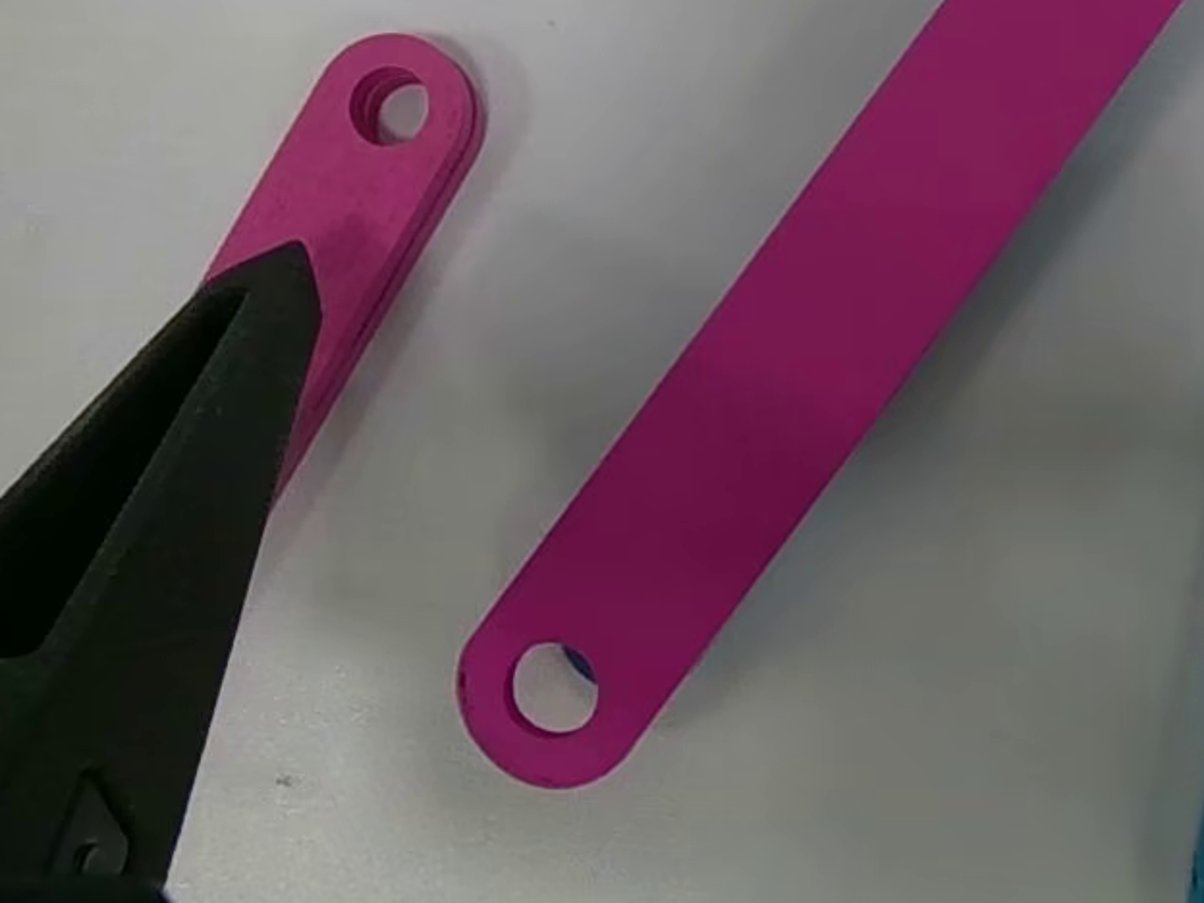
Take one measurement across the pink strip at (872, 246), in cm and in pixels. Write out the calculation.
Actual span ≈ 1.9 cm
Endpoints: (801, 194), (954, 308)
Apparent span = √((954 − 801)² + (308 − 194)²) = 191 px
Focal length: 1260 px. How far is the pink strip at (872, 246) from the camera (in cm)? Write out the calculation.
Depth = focal length × actual span / apparent span = 1260 × 1.9 / 191 = 12.5 cm
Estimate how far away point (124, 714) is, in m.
0.084
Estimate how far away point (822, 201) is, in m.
0.130
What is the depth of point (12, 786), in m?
0.070
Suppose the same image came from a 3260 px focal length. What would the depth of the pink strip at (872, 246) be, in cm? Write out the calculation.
Depth = focal length × actual span / apparent span = 3260 × 1.9 / 191 = 32.4 cm
